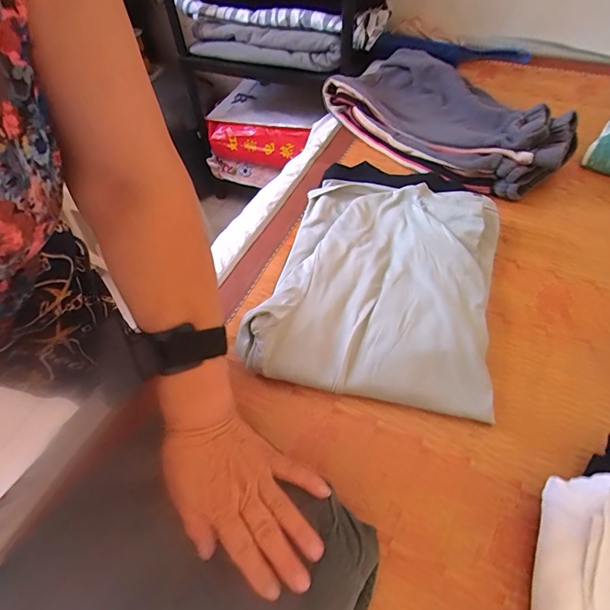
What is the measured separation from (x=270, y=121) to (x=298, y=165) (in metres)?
0.491

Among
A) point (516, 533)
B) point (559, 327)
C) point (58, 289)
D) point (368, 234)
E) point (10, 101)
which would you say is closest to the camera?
point (10, 101)

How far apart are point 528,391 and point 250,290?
1.165 ft

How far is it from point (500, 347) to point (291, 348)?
0.247m

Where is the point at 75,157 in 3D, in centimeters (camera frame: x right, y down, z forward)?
(-15.4, -9.9, 26.7)

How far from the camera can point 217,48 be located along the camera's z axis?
104.9 centimetres

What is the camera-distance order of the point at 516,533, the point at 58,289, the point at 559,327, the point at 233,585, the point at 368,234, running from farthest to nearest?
the point at 368,234
the point at 559,327
the point at 58,289
the point at 516,533
the point at 233,585

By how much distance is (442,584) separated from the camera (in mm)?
341

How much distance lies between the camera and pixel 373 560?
311 millimetres

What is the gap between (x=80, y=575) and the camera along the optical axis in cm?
31.6

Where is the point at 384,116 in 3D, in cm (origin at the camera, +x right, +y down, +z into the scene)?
(14.3, -33.9, 71.8)

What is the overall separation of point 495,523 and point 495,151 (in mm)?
496

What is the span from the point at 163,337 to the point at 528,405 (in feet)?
1.255

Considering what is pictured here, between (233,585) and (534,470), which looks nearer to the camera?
(233,585)

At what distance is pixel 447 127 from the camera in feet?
2.370

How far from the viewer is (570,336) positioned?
0.468 meters

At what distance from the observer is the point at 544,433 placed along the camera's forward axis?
0.411 m

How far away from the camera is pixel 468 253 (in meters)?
0.507

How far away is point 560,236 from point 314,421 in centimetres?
43.0

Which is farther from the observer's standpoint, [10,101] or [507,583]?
[507,583]

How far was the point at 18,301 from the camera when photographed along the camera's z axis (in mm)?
396

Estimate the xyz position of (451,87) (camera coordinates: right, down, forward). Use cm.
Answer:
(28.1, -41.6, 76.4)

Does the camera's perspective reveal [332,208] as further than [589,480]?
Yes
